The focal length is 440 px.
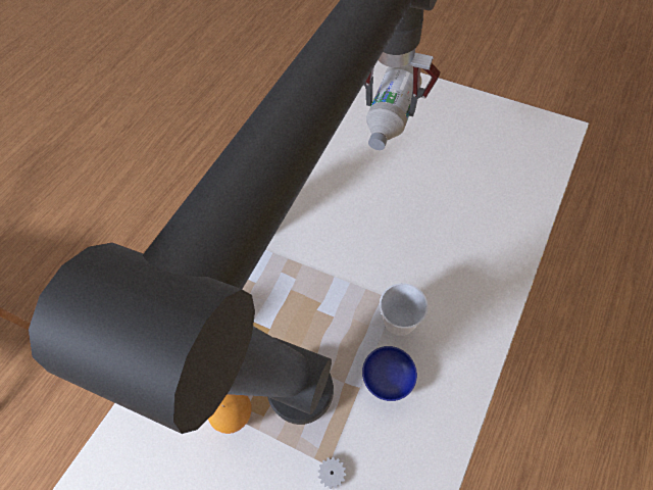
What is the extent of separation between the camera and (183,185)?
6.977 ft

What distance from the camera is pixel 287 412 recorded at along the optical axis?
29.10 inches

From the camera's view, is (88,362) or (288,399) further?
(288,399)

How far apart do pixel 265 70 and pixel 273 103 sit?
232.9 centimetres

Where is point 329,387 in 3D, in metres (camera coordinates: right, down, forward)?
(0.004, 0.243, 0.755)

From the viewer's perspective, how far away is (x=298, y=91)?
0.354 metres

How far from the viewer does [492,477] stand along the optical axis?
4.769 ft

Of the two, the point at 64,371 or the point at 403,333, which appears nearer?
the point at 64,371

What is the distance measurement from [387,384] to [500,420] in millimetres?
972

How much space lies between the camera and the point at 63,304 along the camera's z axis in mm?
239

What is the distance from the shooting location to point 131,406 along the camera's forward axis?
0.243 m

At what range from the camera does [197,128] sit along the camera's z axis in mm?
2305

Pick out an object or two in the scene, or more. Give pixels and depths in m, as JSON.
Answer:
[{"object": "cup", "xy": [402, 308], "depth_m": 0.848}, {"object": "gear", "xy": [327, 473], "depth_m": 0.713}, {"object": "bowl", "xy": [389, 374], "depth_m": 0.790}, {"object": "bottle", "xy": [391, 106], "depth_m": 0.744}]

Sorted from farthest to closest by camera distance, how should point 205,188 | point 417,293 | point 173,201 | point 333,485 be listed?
1. point 173,201
2. point 417,293
3. point 333,485
4. point 205,188

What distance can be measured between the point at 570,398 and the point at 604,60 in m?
1.830

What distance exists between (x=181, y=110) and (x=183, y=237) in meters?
2.324

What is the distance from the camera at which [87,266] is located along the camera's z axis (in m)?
0.252

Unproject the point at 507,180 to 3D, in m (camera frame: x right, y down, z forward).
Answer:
(0.402, -0.144, 0.984)
